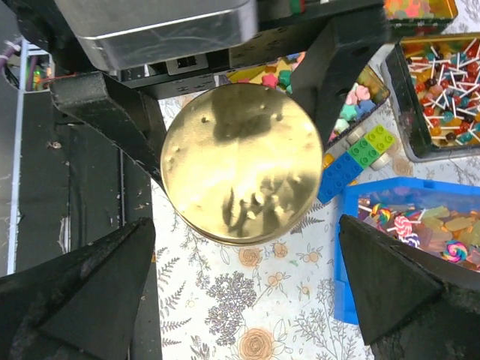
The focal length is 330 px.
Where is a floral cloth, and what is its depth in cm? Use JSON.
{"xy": [245, 296], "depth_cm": 39.4}
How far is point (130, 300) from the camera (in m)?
0.12
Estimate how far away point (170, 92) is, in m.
0.19
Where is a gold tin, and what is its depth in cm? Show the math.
Location: (241, 157)
Edges: (242, 83), (242, 244)
Apparent span = 244 − 83 = 161 px
True span ≈ 8.2 cm
Distance = focal length × true span / apparent span = 330 × 8.2 / 161 = 16.8 cm
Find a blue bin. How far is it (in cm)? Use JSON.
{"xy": [428, 194], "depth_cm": 34.9}
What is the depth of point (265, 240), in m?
0.16
